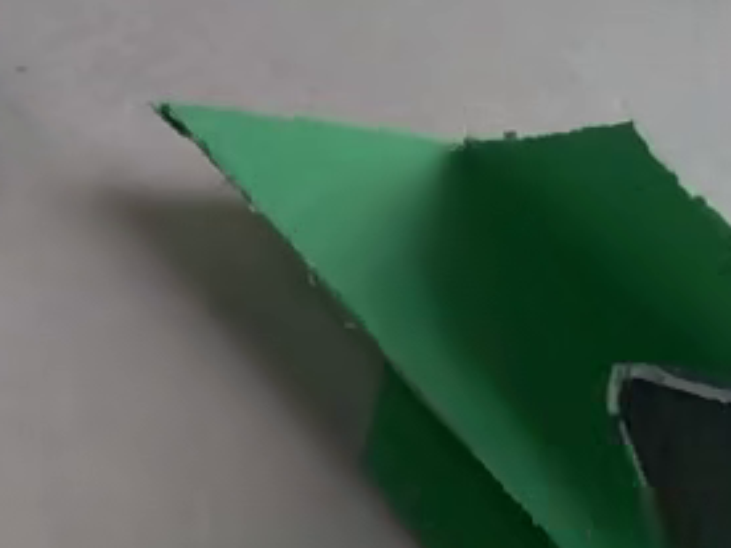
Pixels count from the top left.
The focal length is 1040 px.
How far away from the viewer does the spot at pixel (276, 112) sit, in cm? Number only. 20.1
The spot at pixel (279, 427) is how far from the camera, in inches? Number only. 6.2
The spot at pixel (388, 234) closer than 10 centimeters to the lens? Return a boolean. False
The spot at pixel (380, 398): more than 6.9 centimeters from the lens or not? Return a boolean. True
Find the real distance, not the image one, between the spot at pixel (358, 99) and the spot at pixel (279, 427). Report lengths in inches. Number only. 2.9
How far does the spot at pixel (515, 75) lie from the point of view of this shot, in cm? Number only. 20.8
